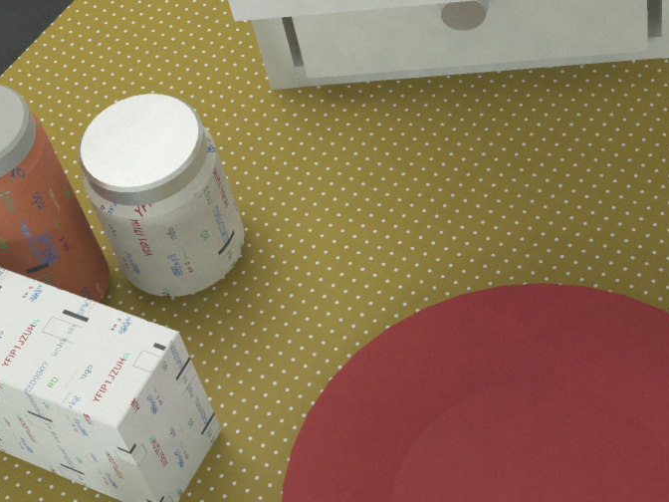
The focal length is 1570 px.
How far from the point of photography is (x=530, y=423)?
77.8 centimetres

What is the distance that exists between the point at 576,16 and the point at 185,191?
0.796 ft

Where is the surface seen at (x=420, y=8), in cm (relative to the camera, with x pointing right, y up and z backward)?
(4.8, 13.5, -87.1)

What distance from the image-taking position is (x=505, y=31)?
2.896 feet

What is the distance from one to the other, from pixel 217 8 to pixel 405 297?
0.863ft

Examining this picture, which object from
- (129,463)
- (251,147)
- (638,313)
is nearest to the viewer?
(129,463)

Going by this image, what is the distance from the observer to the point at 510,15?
87.3cm

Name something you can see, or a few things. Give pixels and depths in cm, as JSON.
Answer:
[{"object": "jar", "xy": [161, 194], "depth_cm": 79.6}, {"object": "box", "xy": [45, 375], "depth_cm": 73.4}]

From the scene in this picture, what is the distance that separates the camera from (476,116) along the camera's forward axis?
35.77 inches

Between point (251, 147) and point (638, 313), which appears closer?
point (638, 313)

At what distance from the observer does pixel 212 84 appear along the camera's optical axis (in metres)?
0.96

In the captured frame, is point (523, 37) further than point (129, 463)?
Yes

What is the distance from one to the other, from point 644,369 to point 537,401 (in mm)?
56

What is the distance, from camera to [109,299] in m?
0.87

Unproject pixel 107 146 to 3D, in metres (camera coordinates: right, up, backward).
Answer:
(-0.117, 0.054, -0.809)

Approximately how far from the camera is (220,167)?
0.83 m

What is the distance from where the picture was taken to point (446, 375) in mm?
797

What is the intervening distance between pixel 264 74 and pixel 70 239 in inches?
7.66
